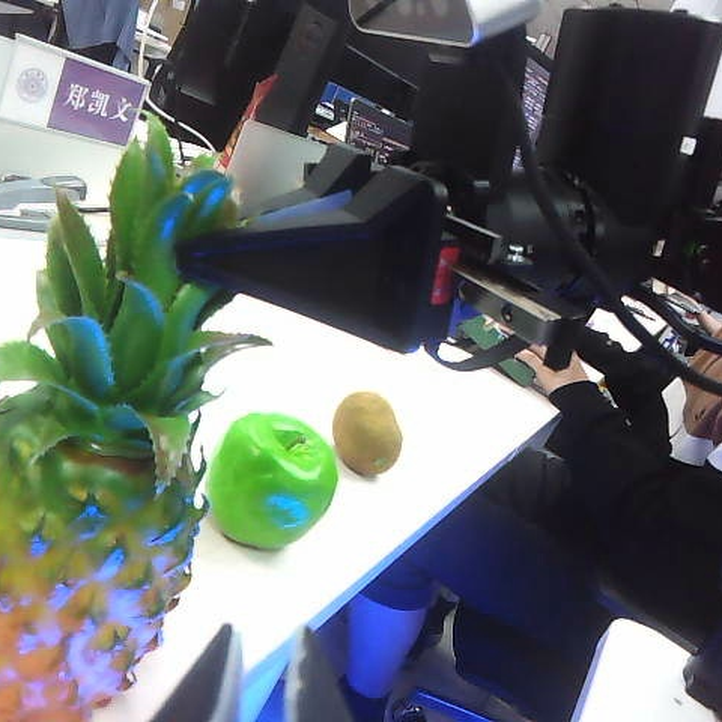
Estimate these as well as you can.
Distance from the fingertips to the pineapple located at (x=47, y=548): 0.142 m.
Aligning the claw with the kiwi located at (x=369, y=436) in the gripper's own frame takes 0.034 m right and 0.230 m down.
